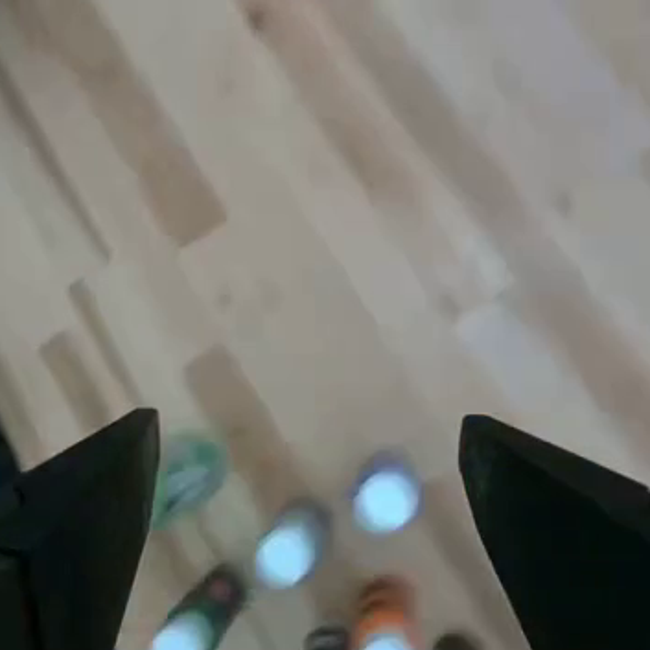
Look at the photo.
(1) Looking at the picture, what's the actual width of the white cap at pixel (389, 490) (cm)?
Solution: approx. 3.2 centimetres
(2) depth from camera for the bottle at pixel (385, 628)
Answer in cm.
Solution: approx. 31.0 centimetres
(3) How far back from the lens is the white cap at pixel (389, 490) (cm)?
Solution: approx. 29.8 centimetres
